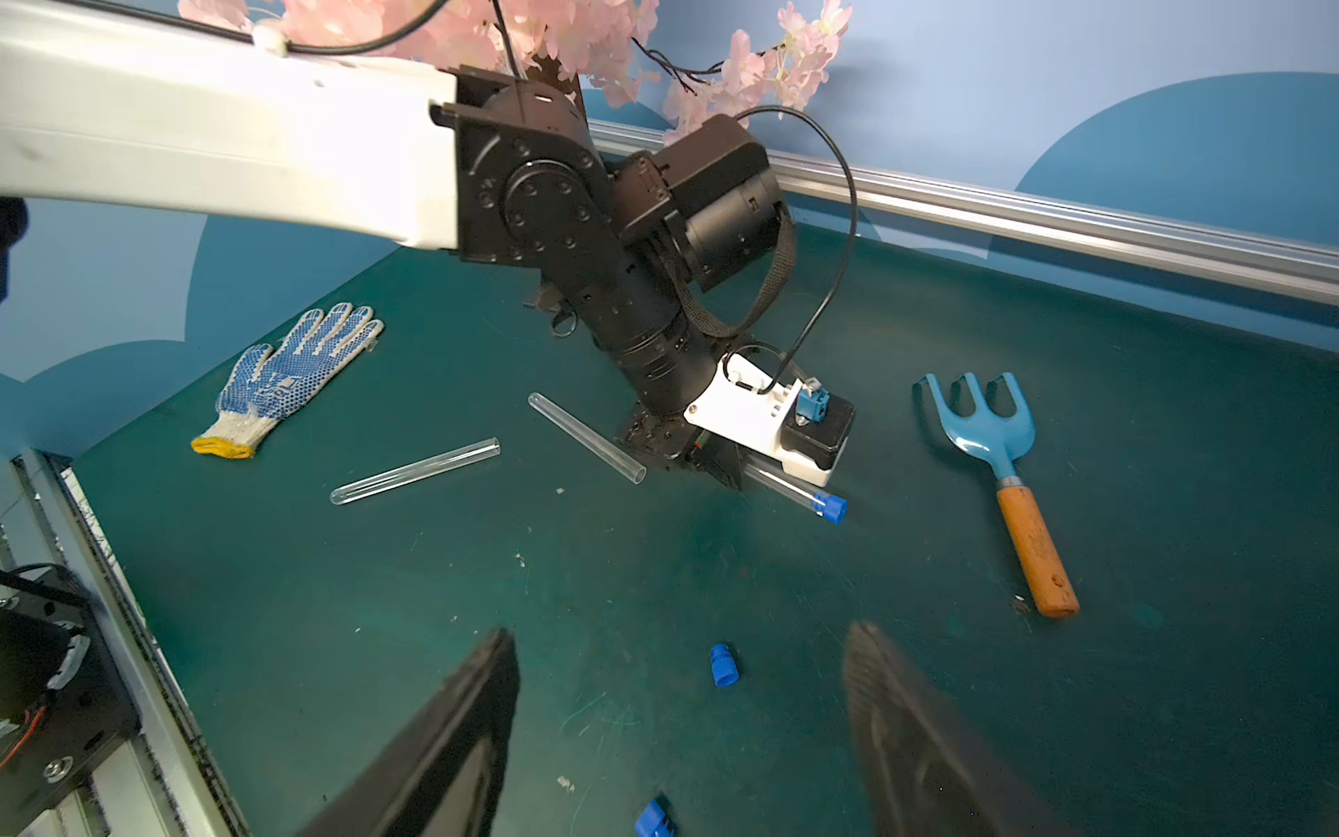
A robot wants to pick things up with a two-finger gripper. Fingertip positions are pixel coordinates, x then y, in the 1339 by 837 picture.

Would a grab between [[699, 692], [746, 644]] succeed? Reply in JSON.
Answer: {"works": true}

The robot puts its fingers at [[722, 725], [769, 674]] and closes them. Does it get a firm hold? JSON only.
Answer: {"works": false, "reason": "misses"}

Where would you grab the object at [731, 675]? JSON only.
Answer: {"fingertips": [[695, 674], [748, 655]]}

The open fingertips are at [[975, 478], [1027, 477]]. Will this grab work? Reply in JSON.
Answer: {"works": true}

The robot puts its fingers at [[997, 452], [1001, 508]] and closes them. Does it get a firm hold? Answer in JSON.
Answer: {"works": false, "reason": "too_narrow"}

